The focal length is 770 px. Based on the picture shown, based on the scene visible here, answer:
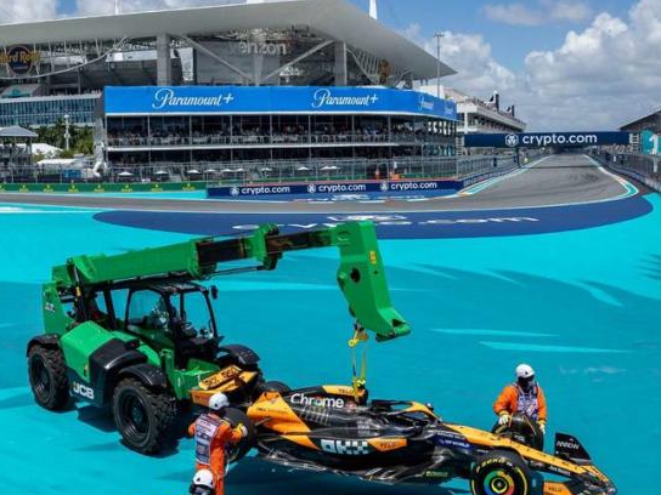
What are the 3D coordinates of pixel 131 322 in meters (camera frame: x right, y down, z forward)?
(-2.73, 1.03, 10.30)

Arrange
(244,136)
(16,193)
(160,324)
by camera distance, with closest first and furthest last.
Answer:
(160,324) < (16,193) < (244,136)

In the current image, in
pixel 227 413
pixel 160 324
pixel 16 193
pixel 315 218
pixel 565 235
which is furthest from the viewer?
pixel 16 193

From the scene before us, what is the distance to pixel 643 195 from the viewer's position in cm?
5032

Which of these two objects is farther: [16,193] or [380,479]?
[16,193]

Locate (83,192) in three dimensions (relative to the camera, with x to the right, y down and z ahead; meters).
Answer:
(-21.08, -4.71, 63.34)

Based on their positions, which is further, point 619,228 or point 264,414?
point 619,228

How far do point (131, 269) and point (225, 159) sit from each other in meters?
67.5

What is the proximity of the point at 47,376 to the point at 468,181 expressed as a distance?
5238cm

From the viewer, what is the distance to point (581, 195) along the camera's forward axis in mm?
50448

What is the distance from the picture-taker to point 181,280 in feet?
31.0

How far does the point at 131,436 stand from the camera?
365 inches

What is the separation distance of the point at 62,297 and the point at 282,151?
67843 millimetres

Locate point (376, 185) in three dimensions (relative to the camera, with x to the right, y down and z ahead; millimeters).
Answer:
(3204, -4552, 56225)

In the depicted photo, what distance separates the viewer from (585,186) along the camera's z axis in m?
60.1

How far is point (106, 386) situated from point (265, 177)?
168 ft

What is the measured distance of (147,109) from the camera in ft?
229

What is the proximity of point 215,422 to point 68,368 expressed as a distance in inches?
168

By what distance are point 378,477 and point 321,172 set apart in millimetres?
53615

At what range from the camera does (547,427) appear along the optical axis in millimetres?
10672

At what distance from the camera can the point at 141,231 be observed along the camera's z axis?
3366 centimetres

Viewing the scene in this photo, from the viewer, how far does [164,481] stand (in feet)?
27.8

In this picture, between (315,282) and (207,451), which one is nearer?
(207,451)
